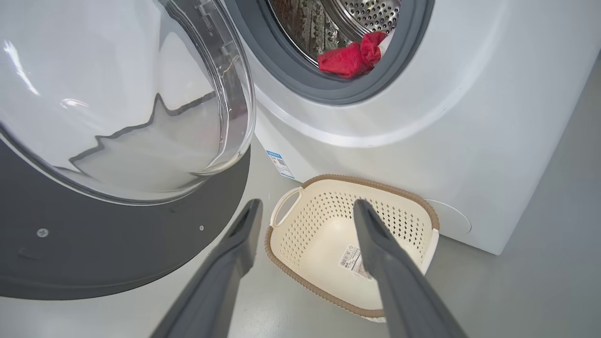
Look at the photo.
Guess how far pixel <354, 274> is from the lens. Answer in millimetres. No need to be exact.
484 mm.
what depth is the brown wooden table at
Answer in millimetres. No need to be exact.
No brown wooden table in this image.
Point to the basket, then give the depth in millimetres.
<375, 184>, 446 mm
